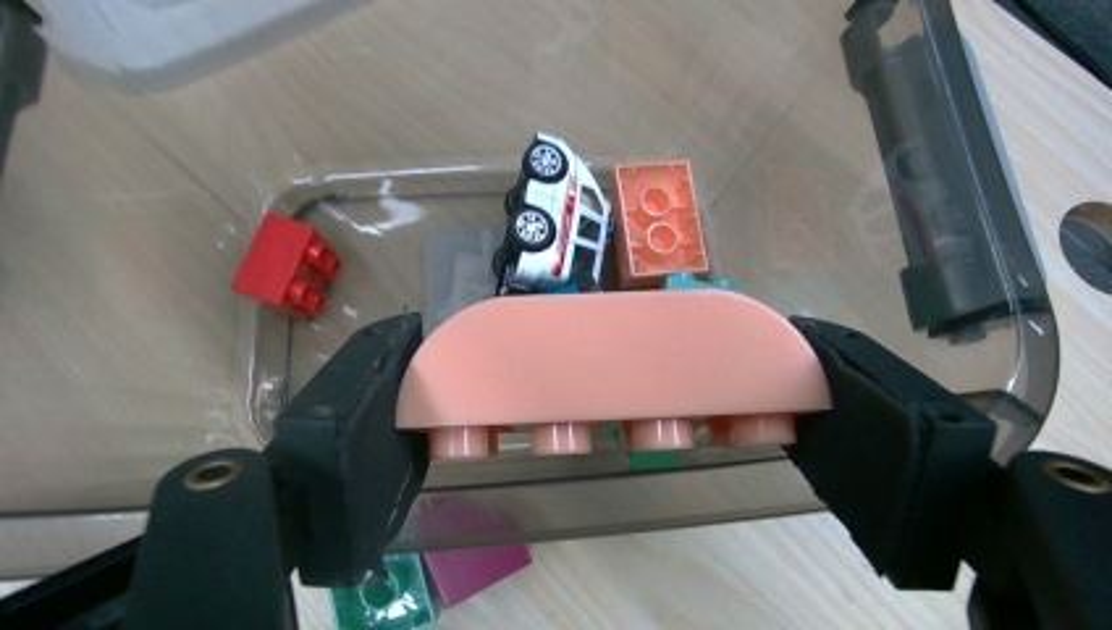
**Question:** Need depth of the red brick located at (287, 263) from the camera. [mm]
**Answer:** 207

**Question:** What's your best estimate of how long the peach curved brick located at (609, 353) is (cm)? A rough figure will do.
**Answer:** 6

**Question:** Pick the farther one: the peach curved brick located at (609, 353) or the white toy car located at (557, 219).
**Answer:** white toy car

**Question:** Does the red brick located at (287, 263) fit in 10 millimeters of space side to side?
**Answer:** no

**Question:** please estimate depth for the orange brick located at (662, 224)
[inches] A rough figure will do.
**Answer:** 9

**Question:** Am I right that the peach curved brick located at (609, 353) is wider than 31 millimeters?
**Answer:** no

